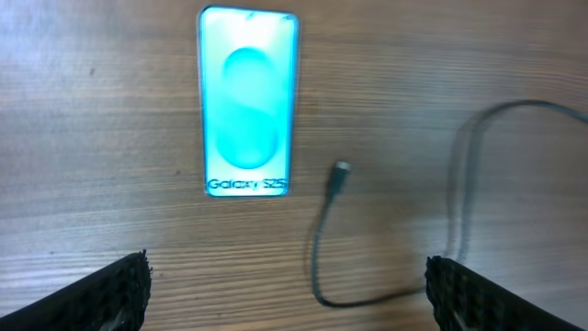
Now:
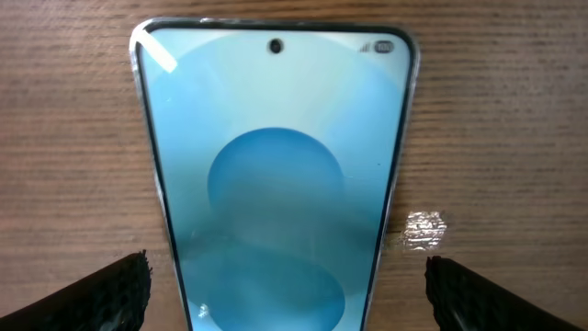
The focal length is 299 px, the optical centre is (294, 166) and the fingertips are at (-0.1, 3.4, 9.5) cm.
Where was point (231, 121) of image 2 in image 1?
[233, 44]
